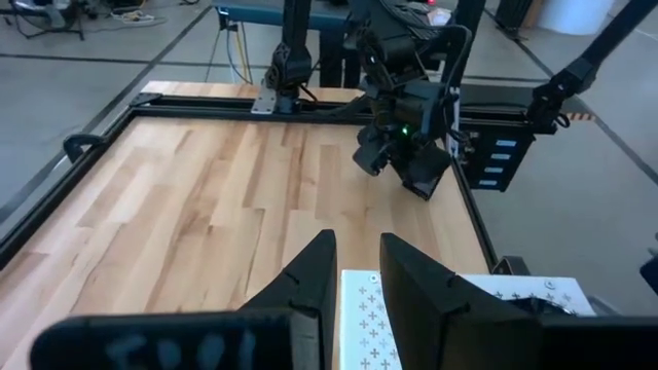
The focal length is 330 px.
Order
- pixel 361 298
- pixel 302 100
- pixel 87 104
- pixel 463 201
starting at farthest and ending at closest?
pixel 87 104 > pixel 302 100 > pixel 463 201 > pixel 361 298

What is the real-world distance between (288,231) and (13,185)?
6.971 ft

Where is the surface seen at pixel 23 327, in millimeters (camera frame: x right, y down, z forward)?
(-396, 178, 423)

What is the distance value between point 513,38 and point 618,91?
50.64 inches

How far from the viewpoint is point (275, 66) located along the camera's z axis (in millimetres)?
707

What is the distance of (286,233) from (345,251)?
0.102 m

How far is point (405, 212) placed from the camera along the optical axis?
0.592m

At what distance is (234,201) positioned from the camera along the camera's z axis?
1.961ft

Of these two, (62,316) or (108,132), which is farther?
(108,132)

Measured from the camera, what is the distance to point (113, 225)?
1.799 feet

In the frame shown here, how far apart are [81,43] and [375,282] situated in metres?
4.173

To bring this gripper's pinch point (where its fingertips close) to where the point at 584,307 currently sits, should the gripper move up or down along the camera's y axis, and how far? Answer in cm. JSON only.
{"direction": "down", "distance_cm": 9.0}

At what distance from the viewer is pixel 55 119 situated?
2.301 m

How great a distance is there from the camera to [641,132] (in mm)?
2317

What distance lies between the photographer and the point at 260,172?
65.9 centimetres

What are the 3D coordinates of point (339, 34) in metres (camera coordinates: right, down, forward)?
(0.024, -0.463, 0.999)

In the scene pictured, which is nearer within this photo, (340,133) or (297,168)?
(297,168)

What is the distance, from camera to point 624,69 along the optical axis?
308.2 centimetres

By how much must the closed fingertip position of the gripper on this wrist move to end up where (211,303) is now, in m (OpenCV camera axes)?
(-0.176, 0.140, 0.346)

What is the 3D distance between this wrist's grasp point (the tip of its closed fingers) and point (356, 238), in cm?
44.2

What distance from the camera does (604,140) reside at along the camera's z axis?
223.5 cm

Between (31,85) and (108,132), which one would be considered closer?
(108,132)

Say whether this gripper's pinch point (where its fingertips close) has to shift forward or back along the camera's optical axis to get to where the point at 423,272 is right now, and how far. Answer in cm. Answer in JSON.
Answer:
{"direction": "back", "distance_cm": 3.4}

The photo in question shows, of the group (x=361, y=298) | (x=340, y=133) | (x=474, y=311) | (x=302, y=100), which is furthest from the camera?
(x=302, y=100)

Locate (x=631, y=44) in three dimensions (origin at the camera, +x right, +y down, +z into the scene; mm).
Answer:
(3232, -1546, 3557)

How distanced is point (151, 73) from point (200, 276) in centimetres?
293.3

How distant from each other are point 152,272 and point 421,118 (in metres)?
0.447
